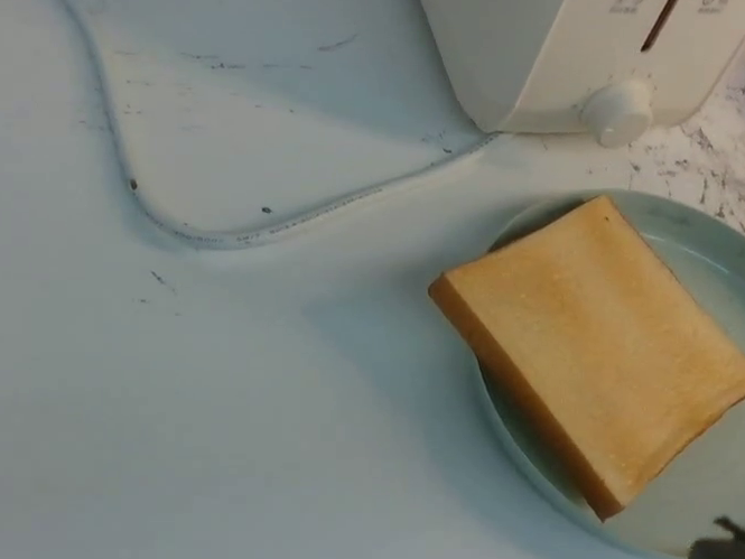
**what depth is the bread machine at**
approx. 17.2in

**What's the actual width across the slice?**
approx. 4.3in

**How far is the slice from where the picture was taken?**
approx. 16.7in

